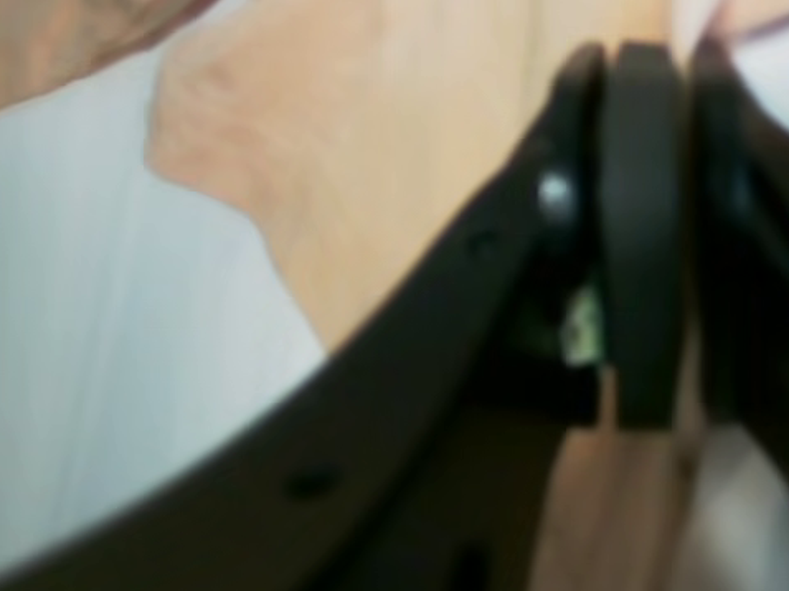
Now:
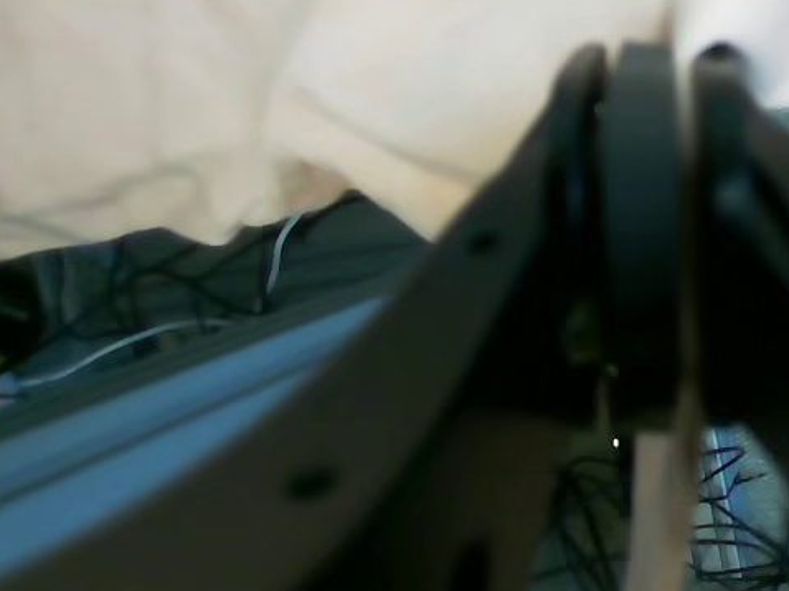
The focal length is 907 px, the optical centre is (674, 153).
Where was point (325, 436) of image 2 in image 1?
on the gripper
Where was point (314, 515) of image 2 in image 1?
on the gripper
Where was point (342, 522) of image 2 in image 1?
on the gripper
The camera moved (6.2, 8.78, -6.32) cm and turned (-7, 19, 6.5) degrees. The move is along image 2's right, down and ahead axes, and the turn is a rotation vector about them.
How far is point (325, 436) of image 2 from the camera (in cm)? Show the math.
Match in image 1: it moves with the camera, so can't triangulate
Depth ~ 6.3 cm
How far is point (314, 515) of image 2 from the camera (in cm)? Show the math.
Match in image 1: it moves with the camera, so can't triangulate
Depth ~ 5.6 cm
